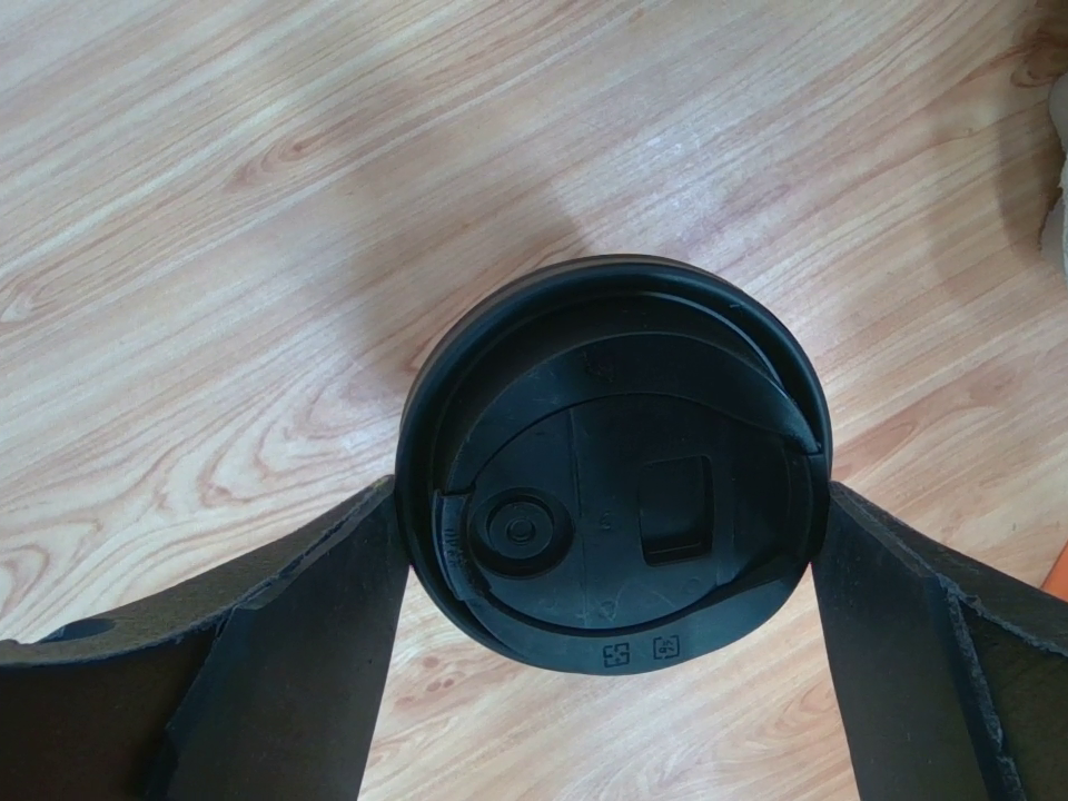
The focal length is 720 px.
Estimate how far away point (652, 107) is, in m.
0.208
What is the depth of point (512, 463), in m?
0.122
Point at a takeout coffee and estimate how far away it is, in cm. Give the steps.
Pixel: (614, 458)
Endpoints: (397, 458), (826, 472)
Apparent size = √((826 − 397)² + (472 − 458)²) = 429 px
Real size ≈ 7.8 cm
Distance = focal length × real size ÷ apparent size = 720 × 7.8 ÷ 429 = 13.1 cm
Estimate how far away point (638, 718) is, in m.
0.285
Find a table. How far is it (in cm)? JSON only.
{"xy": [145, 251], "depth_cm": 19.6}
